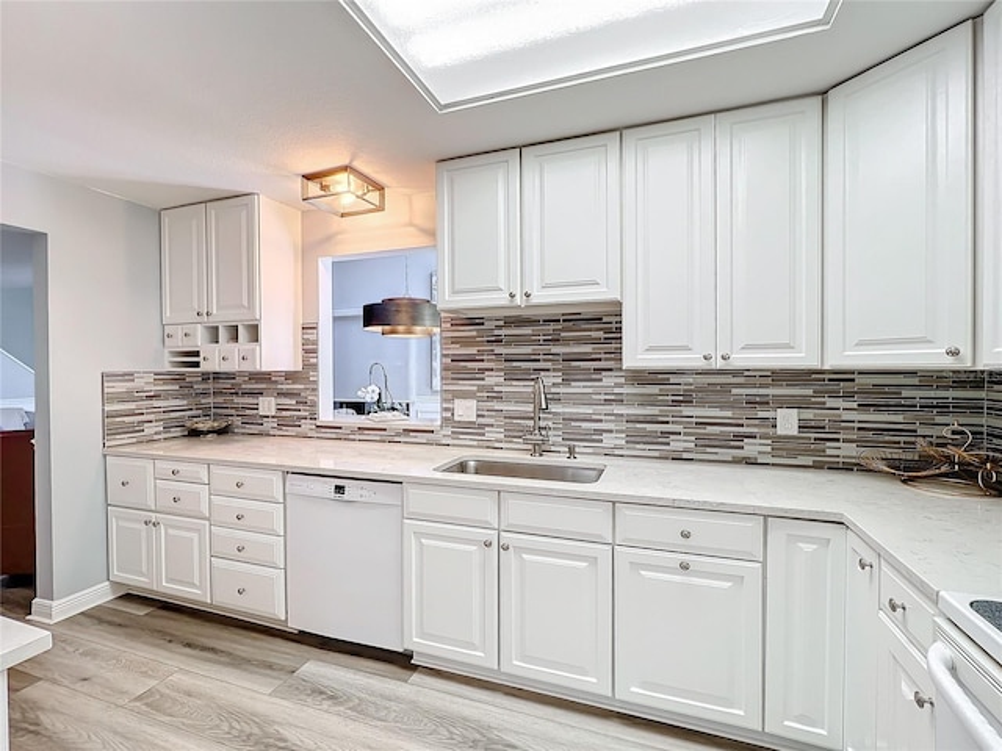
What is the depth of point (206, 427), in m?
3.184
